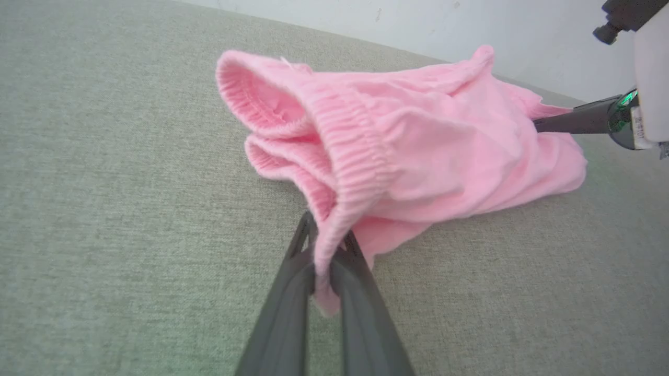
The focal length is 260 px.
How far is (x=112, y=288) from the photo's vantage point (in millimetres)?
101

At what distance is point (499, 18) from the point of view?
45.2cm

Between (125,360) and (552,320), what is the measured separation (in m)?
0.21

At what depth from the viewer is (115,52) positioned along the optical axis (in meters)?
0.19

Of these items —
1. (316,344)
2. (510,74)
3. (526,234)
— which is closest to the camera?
(316,344)

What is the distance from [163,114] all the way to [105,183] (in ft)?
0.17

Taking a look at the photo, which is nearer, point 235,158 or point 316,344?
point 316,344

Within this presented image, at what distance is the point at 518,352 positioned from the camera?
12.9 cm

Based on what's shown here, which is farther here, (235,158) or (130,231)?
(235,158)

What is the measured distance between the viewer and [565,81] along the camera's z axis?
564mm

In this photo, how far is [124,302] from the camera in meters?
0.10

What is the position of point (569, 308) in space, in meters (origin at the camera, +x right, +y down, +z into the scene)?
(0.143, 0.076, 0.148)

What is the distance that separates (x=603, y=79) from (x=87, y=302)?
903mm

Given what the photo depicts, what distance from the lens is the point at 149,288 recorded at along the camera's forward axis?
0.10 metres

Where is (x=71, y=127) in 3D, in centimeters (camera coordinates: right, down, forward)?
(-14.4, -3.1, 13.8)

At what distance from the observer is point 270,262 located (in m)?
0.12

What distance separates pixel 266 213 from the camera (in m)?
0.13

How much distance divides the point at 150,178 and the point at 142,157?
0.02 m

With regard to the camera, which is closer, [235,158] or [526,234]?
[235,158]

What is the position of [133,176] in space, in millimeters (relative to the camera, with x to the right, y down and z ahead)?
(-99, -3, 128)

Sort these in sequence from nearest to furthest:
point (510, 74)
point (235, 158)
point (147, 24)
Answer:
point (235, 158) → point (147, 24) → point (510, 74)

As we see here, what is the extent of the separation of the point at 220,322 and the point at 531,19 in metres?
0.65

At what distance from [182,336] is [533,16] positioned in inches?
25.90
